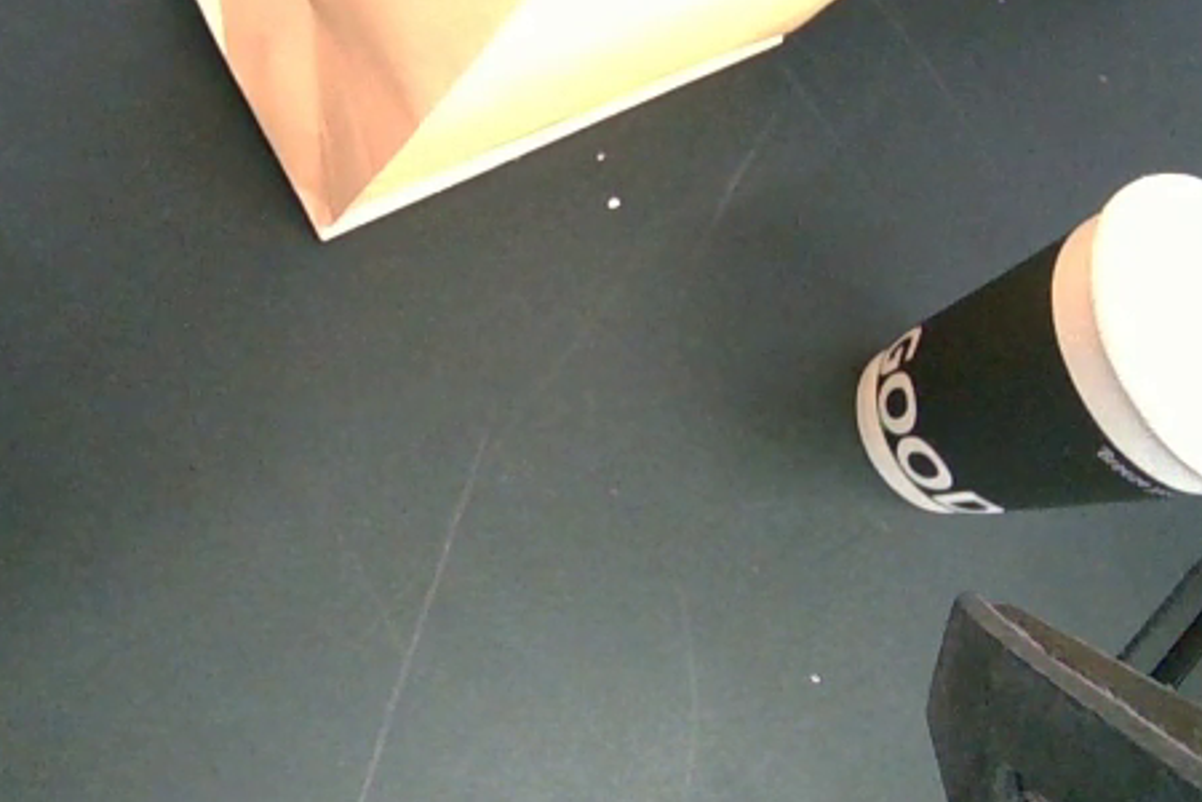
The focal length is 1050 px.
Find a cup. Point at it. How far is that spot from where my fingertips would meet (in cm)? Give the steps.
Where the fingertips would meet: pixel (460, 658), depth ≈ 9.6 cm
Cup: pixel (1125, 367), depth ≈ 25.4 cm
Ahead = object depth − fingertip depth = 25.4 − 9.6 = 15.8 cm
Right of the fingertips ≈ 16.4 cm
Down from the fingertips ≈ -1.6 cm
Distance = √(ahead² + right² + down²) = √(15.8² + 16.4² + (-1.6)²) = 22.8 cm
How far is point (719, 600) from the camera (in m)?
0.315
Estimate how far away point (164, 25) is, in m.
0.322
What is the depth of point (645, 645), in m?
0.302
